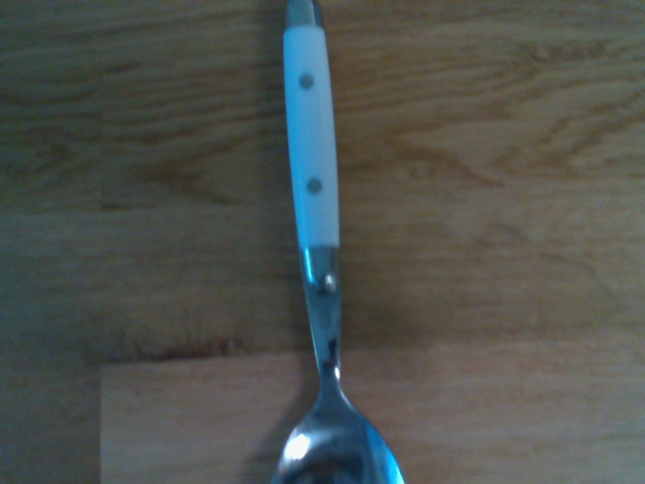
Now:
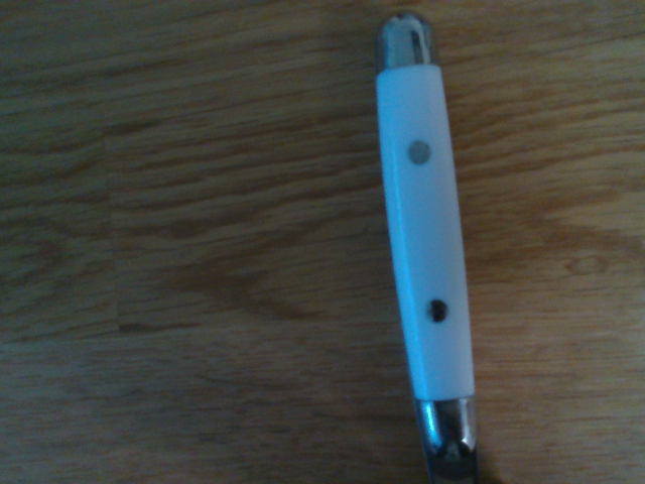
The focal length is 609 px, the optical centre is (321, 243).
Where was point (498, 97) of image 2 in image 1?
[368, 58]
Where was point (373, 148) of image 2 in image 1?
[283, 90]
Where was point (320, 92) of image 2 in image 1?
[249, 51]
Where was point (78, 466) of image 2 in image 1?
[66, 300]
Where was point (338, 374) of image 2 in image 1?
[252, 242]
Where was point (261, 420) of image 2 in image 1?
[197, 272]
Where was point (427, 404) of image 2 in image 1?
[306, 250]
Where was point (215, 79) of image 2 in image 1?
[177, 39]
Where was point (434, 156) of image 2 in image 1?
[316, 85]
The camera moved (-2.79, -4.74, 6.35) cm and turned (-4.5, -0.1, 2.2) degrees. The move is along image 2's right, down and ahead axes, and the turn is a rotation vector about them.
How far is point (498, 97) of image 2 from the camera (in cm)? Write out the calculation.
Same point in image 1: (368, 58)
Lens distortion: small
Corrected for the turn = (368, 58) rotated by (4.5, 0.1, -2.2) degrees = (362, 3)
Shift in x = 362 − 498 = -136 px
Pixels from centre = 362 − 321 = 41 px
Depth = (focal length × move right − pixels from centre × move ahead) ÷ shift = (609 × (-2.79) − 41 × 6.35) ÷ (-136) = (-1699.11 − 260.35) ÷ (-136) = -1959.46 ÷ (-136) = 14.4 cm
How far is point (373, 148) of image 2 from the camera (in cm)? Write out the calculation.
Same point in image 1: (283, 90)
Lens distortion: small
Corrected for the turn = (283, 90) rotated by (4.5, 0.1, -2.2) degrees = (276, 40)
Shift in y = 40 − 148 = -108 px
Pixels from centre = 40 − 243 = -203 px
Depth = (focal length × move down − pixels from centre × move ahead) ÷ shift = (609 × (-4.74) − (-203) × 6.35) ÷ (-108) = (-2886.66 − (-1289.05)) ÷ (-108) = -1597.61 ÷ (-108) = 14.8 cm
